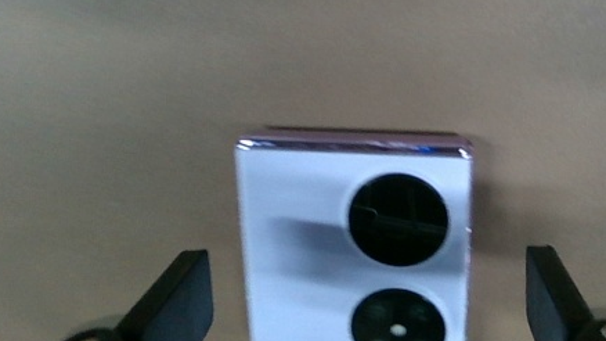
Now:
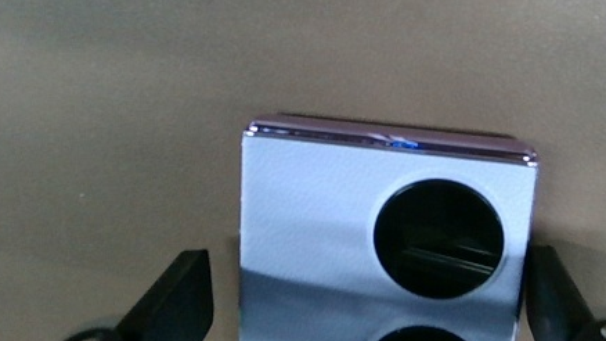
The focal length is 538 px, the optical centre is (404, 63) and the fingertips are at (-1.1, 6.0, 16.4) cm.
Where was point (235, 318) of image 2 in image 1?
[243, 294]
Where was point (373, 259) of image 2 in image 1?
[347, 239]
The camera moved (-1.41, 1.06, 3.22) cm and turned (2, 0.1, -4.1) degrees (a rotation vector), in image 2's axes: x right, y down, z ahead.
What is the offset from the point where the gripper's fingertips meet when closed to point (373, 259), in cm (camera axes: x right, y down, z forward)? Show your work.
Same point in image 1: (347, 239)
Lens distortion: small
With the camera's turn undone = (347, 239) rotated by (-2, -0.1, 4.1) degrees = (332, 255)
Parallax in x = 332 - 373 = -41 px
Pixels from centre = 332 - 404 = -72 px
Depth = (focal length * move right - pixels from centre * move ahead) / parallax = (538 * (-1.41) - (-72) * 3.22) / (-41) = (-758.58 - (-231.84)) / (-41) = -526.74 / (-41) = 12.8 cm
Right of the camera = (x - centre x) * depth / focal length = (373 - 404) * 12.8 / 538 = -0.7 cm
Down from the camera = (y - centre y) * depth / focal length = (259 - 63) * 12.8 / 538 = 4.7 cm
From the fingertips = (right, down, depth) - fingertips = (-0.7, 4.7, 12.8) - (-1.1, 6.0, 16.4) = (0.4, -1.3, -3.6) cm
Is that point where the fingertips would close? maybe
